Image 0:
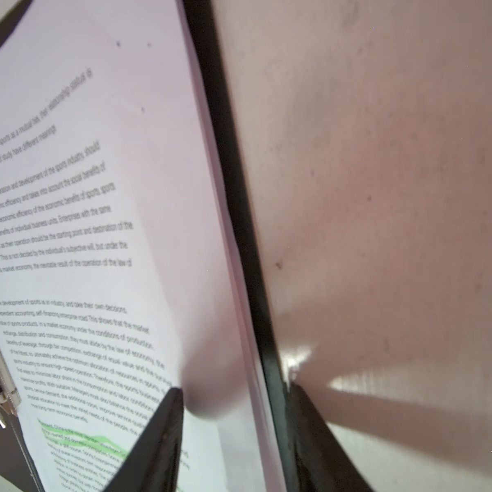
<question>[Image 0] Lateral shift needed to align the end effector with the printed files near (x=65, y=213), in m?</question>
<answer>0.06 m to the left</answer>
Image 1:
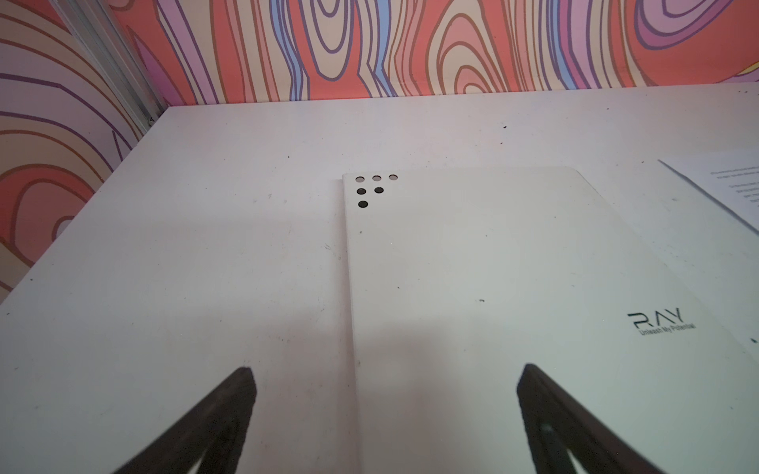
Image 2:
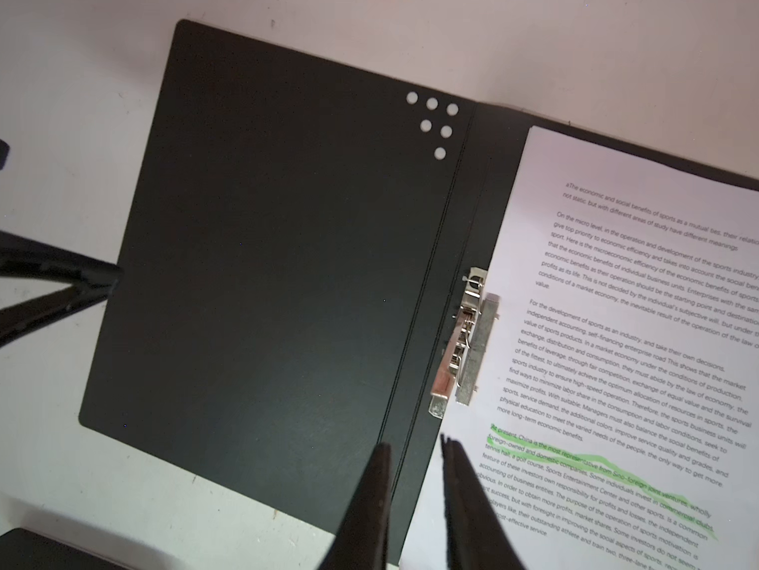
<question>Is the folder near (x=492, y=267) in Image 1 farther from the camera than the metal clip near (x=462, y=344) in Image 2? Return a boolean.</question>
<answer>false</answer>
